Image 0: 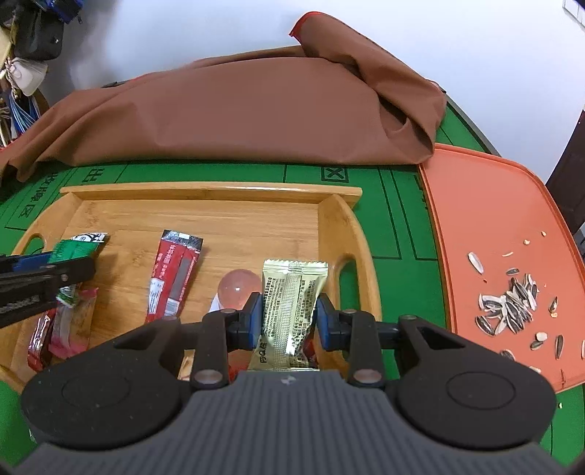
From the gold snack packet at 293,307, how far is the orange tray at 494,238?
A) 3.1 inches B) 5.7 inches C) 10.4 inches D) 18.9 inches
C
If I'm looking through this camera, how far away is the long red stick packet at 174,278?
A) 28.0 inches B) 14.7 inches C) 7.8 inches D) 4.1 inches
C
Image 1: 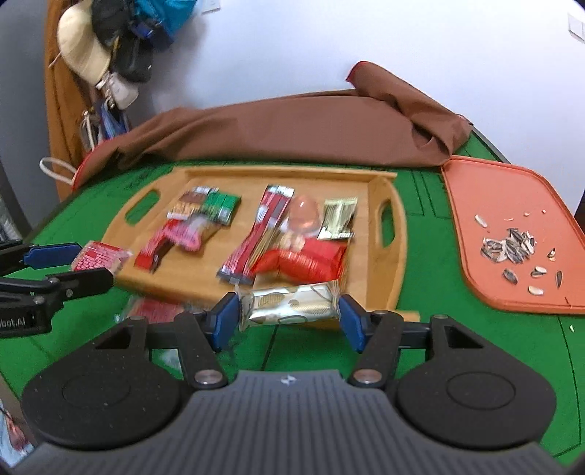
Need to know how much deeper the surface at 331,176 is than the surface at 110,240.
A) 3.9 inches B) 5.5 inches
A
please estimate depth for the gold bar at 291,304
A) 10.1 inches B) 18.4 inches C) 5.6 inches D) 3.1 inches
C
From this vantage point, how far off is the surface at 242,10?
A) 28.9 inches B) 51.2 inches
A
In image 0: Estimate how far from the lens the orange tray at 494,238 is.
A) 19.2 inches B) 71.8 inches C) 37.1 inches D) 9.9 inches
D
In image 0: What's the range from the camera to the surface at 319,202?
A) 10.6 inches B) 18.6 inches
A
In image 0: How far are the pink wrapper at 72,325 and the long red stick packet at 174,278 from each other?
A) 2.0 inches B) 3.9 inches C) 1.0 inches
B
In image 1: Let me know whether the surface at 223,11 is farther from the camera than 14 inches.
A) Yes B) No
A
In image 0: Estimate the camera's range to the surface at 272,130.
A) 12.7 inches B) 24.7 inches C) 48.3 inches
A
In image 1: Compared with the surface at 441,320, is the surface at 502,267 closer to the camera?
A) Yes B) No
B
